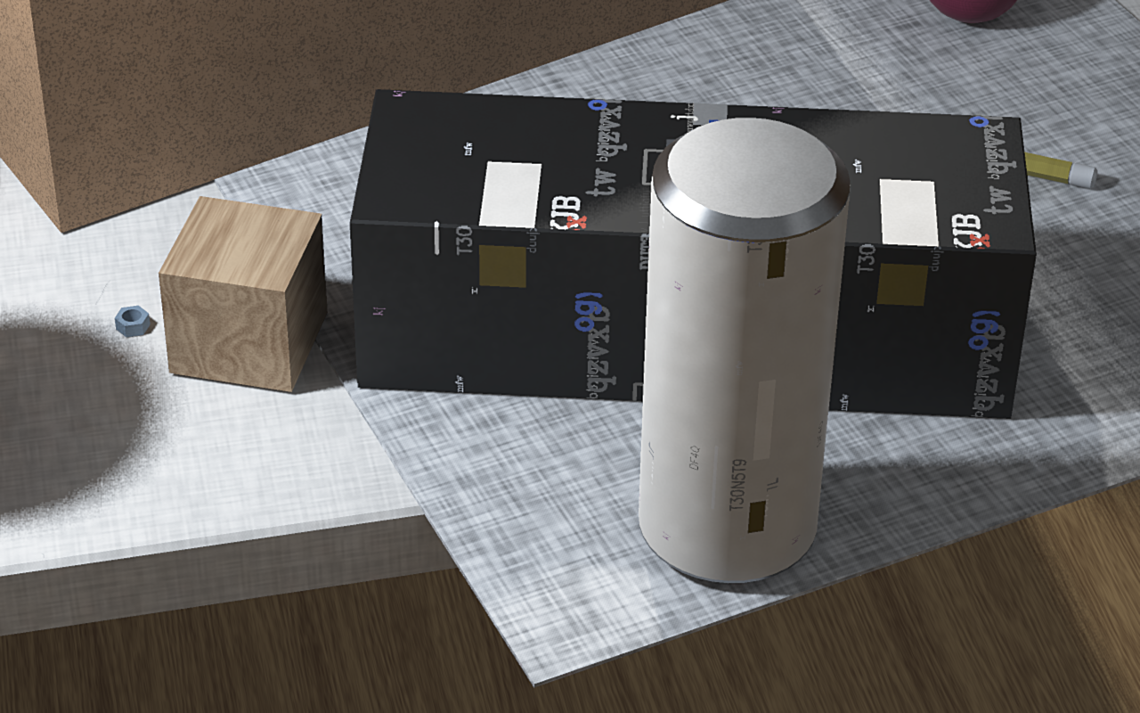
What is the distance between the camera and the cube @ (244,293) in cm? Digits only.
84.3

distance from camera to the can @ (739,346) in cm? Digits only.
73.9

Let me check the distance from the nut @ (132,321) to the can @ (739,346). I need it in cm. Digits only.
24.3

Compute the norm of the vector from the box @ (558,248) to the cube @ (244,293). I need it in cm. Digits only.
9.9

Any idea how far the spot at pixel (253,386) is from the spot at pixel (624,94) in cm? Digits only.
20.1

